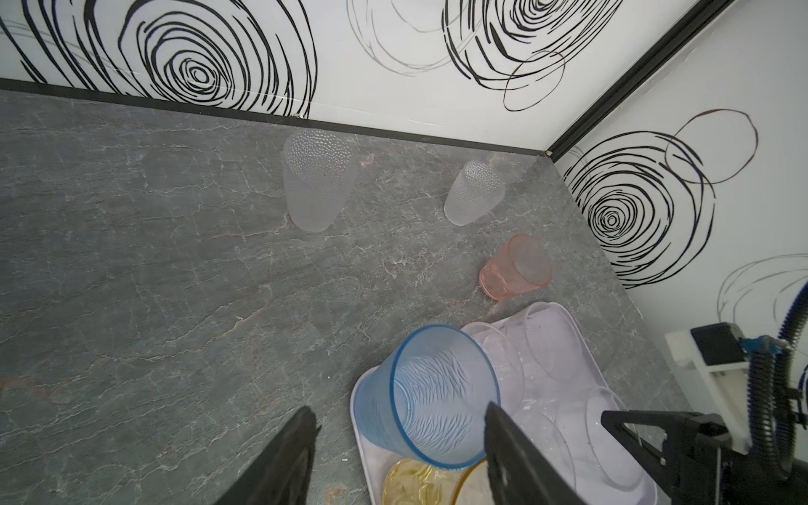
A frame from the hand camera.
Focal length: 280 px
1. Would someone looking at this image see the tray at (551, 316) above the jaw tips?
Yes.
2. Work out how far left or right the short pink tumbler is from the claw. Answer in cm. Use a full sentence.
The lateral move that lines the hand up with the short pink tumbler is 14.6 cm right.
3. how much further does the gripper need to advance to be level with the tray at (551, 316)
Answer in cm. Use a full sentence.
The forward distance from the fingertips along the approach axis to the tray is 30.6 cm.
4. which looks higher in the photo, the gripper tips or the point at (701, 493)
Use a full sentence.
In the photo, the gripper tips appear higher than the point at (701, 493).
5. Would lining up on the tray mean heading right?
Yes
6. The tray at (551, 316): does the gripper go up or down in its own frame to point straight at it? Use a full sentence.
In the gripper's frame, the vertical direction toward the tray at (551, 316) is down.
